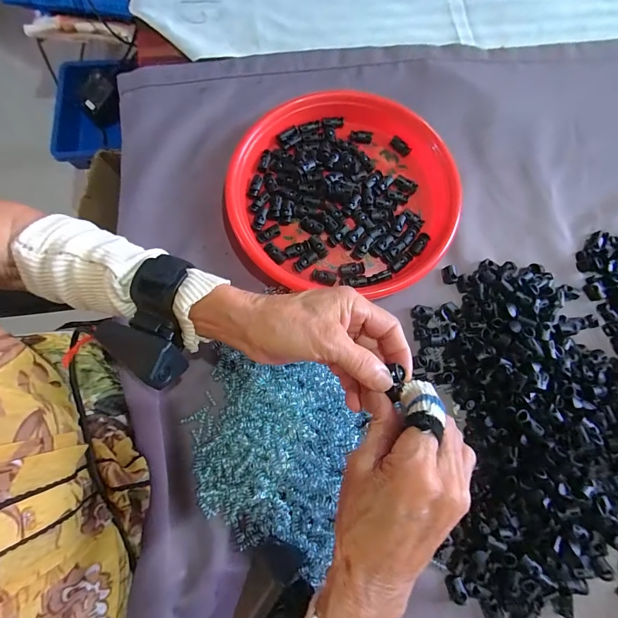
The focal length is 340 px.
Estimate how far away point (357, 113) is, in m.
0.381
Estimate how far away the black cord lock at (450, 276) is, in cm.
38.4
